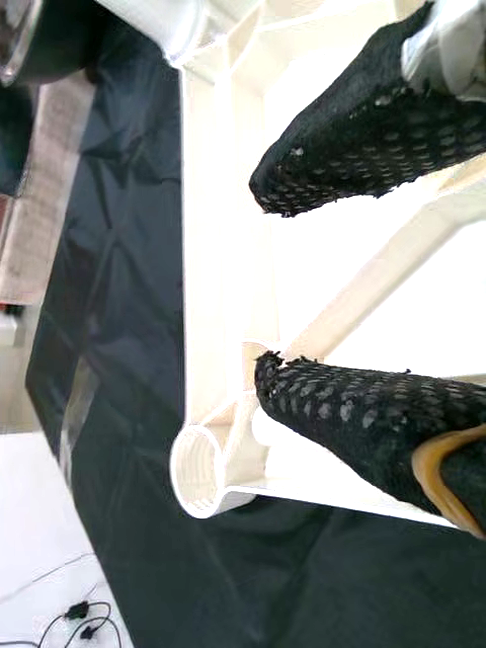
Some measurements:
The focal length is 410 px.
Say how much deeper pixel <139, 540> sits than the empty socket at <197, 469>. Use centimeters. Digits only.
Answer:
8.7
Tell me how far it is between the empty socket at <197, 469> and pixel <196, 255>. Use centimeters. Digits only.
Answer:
14.1
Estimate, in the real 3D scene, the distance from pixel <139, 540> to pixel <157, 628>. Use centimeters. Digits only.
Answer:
6.5
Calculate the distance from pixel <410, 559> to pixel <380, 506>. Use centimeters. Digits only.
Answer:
4.6
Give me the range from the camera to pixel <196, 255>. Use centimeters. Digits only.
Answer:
27.6
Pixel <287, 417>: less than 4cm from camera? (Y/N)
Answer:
N.
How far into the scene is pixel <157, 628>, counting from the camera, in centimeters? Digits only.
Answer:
32.3
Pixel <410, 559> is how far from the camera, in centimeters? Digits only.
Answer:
18.4
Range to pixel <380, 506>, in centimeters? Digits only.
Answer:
16.1
